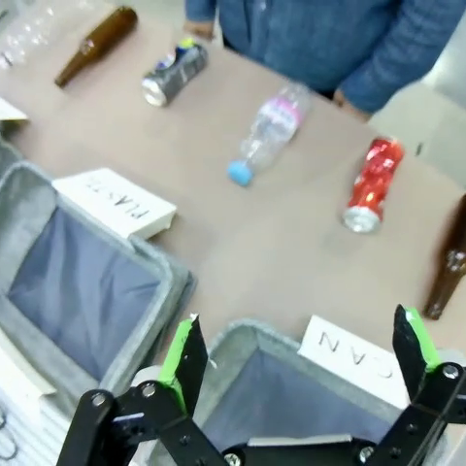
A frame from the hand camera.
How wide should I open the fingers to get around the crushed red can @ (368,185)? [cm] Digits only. 4.7
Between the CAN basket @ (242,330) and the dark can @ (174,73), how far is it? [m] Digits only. 0.382
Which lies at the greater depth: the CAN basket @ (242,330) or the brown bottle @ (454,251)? brown bottle
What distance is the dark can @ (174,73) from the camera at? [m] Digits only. 0.472
